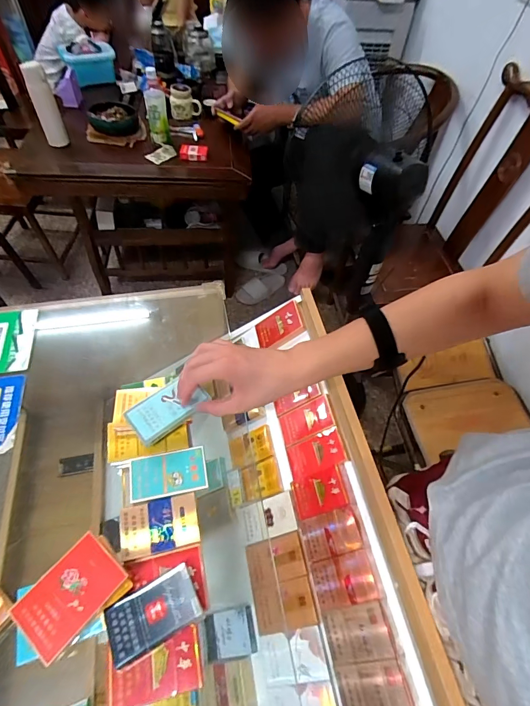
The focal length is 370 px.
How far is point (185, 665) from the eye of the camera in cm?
35.2

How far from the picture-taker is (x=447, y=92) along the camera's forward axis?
1233mm

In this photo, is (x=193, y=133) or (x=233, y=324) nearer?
(x=193, y=133)

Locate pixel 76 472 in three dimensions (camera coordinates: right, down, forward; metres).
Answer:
(-0.431, 0.274, 0.836)

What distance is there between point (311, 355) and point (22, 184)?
1178 millimetres

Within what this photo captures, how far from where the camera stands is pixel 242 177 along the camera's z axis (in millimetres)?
1209

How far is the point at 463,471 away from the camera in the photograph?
0.432 metres

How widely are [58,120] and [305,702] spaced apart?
1518 mm

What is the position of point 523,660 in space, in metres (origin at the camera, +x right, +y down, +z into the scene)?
(0.223, 0.266, 0.316)

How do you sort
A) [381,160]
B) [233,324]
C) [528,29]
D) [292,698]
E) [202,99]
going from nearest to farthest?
[292,698], [381,160], [528,29], [202,99], [233,324]

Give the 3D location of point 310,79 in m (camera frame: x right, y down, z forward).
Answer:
(0.154, -0.915, 1.220)

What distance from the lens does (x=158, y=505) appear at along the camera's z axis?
0.431m

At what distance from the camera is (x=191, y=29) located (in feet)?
5.055

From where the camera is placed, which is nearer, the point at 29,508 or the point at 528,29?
the point at 29,508

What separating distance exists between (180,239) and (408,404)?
112.3 centimetres

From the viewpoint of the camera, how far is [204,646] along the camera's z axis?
1.742 ft

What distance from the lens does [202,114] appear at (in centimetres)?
141.2

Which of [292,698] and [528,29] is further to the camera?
[528,29]

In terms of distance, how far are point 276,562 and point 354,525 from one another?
0.446 ft

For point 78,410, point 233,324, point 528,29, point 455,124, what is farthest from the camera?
point 233,324

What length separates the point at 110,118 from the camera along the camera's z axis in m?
1.228

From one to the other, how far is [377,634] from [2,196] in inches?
70.85

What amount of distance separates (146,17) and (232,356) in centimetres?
225.9
